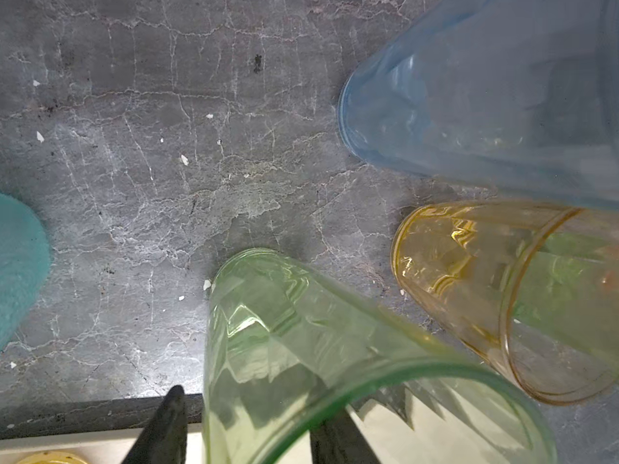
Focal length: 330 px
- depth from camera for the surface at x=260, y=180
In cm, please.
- Approximately 19.0 centimeters.
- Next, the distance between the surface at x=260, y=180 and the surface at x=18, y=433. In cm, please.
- About 19.2 centimeters.
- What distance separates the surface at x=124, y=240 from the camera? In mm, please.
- It's 166 millimeters away.
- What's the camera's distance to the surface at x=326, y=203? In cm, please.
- I'd say 20.8 centimeters.
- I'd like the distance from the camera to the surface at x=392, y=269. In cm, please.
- The surface at x=392, y=269 sits about 23.4 centimeters away.
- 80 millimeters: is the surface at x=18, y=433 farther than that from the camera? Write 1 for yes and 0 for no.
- 1
